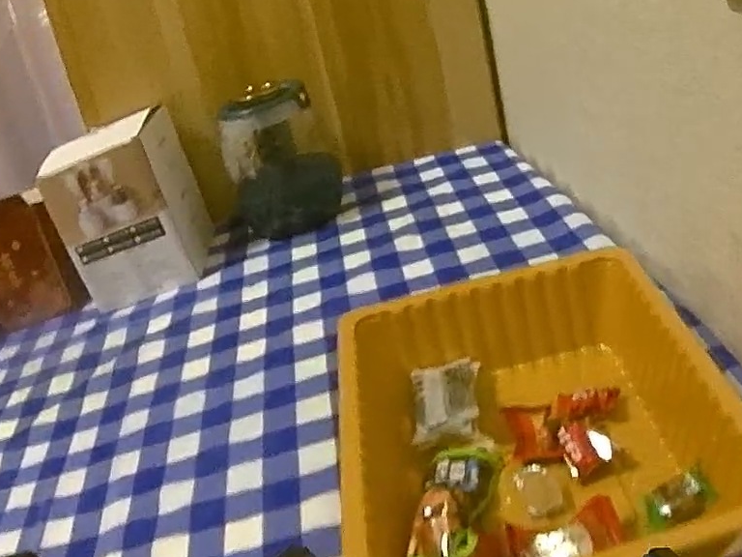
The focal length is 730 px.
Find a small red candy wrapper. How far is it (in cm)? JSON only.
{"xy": [595, 401], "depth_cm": 46.3}
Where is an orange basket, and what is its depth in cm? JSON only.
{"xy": [574, 323], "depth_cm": 52.4}
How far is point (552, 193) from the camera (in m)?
0.751
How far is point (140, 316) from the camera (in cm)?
72.1
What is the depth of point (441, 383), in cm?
48.7
